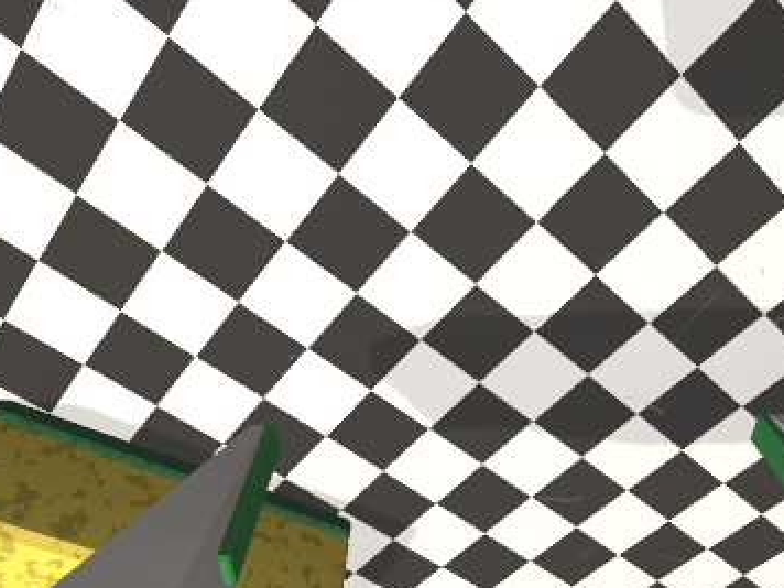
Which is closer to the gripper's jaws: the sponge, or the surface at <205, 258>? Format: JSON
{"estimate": "surface at <205, 258>"}
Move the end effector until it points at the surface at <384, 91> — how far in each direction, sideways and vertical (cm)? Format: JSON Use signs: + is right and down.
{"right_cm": -2.6, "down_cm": -5.8}
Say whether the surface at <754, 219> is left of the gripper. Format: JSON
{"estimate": false}
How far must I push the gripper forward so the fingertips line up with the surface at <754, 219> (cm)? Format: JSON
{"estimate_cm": 3.4}
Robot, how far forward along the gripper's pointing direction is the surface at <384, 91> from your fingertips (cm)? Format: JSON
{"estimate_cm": 3.3}
